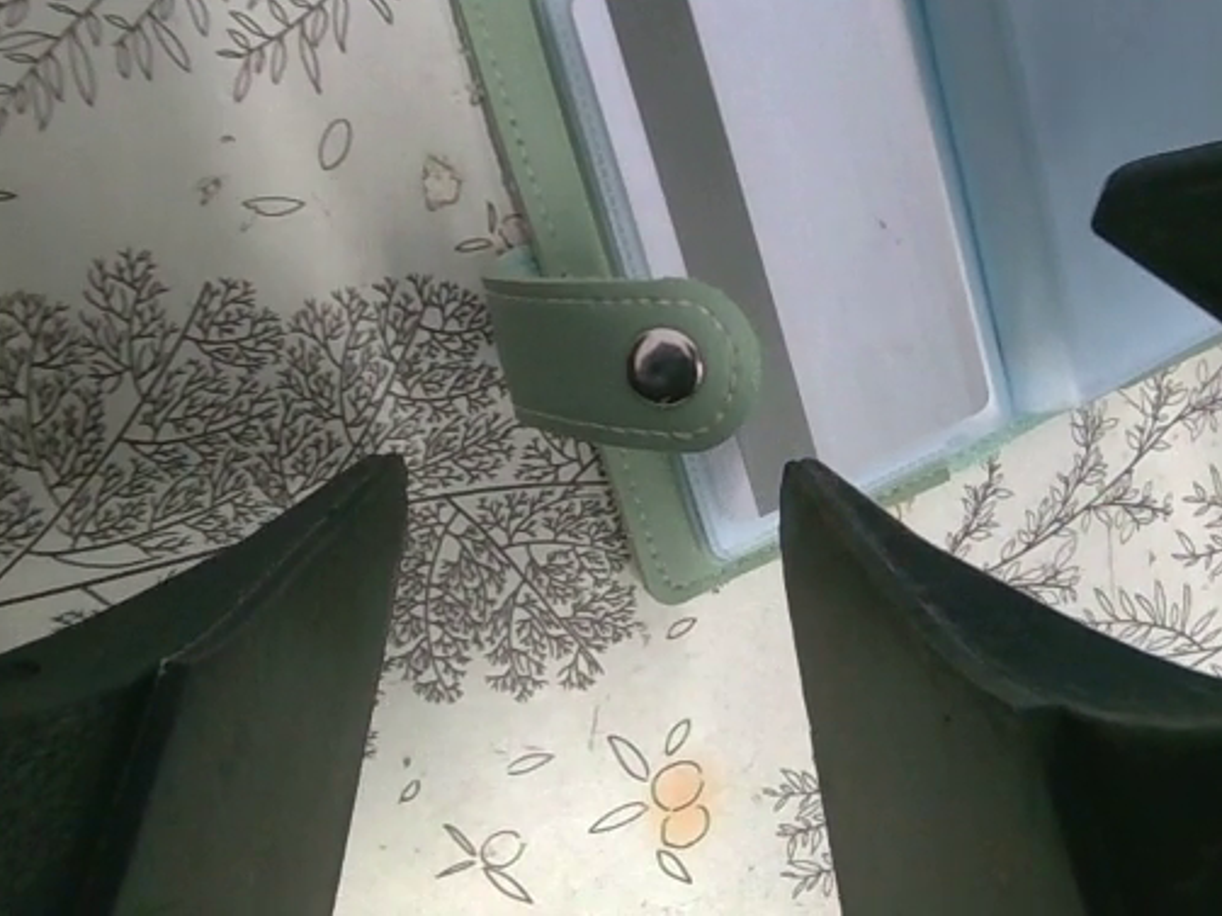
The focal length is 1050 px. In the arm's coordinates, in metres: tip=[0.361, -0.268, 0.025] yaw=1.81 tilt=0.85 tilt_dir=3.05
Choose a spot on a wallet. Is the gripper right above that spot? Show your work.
Wallet: at (829, 71)
Going straight down, the gripper lands at: (558, 454)
Offset right in the picture ≈ 0.044 m
Offset up in the picture ≈ 0.062 m
Picture right, in the arm's axes = (cos(yaw), sin(yaw)) = (cos(1.81), sin(1.81)) = (-0.237, 0.972)
Picture up, in the arm's axes = (-sin(yaw), cos(yaw)) = (-0.972, -0.237)
Move = offset right · picture right + offset up · picture up = 0.044 · (-0.237, 0.972) + 0.062 · (-0.972, -0.237) = (-0.071, 0.028) m
Target = tip + move = (0.361, -0.268) + (-0.071, 0.028) = (0.290, -0.240) m
Length of the move = √((-0.071)² + 0.028²) = 0.076 m
Lined up (within 0.02 m)? 0.076 ≥ 0.02, so no
